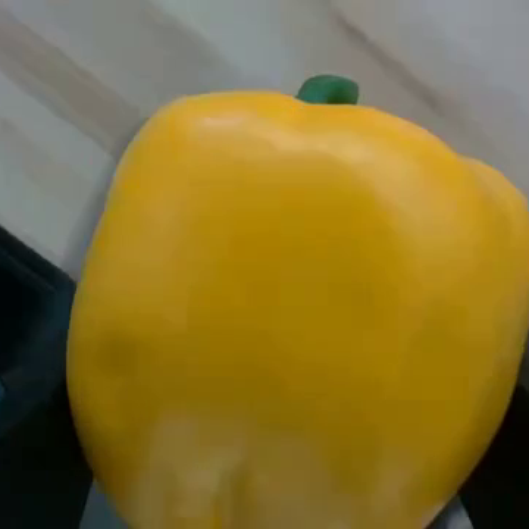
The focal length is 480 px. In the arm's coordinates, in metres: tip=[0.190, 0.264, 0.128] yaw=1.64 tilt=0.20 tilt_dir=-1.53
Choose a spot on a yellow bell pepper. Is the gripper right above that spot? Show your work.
Yellow bell pepper: pixel (300, 318)
Going straight down, the gripper lands at: (276, 344)
Gap right in the picture ≈ 0.006 m
Gap up in the picture ≈ 0.027 m
Picture right, in the arm's axes = (cos(yaw), sin(yaw)) = (cos(1.64), sin(1.64)) = (-0.069, 0.998)
Picture up, in the arm's axes = (-sin(yaw), cos(yaw)) = (-0.998, -0.069)
Move = gap right × picture right + gap up × picture up = 0.006 × (-0.069, 0.998) + 0.027 × (-0.998, -0.069) = (-0.027, 0.004) m
Goal = tip + move = (0.190, 0.264) + (-0.027, 0.004) = (0.163, 0.268) m
Length of the move = √((-0.027)² + 0.004²) = 0.027 m
Lined up (within 0.02 m)? 0.027 ≥ 0.02, so no
